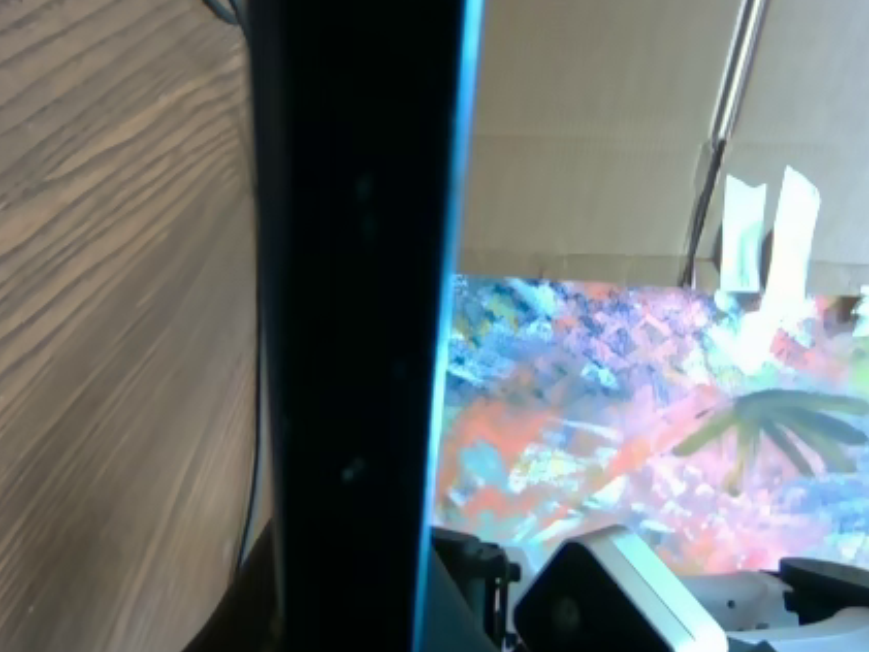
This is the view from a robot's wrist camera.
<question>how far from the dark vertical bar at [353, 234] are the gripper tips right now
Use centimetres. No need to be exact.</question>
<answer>6 cm away.</answer>
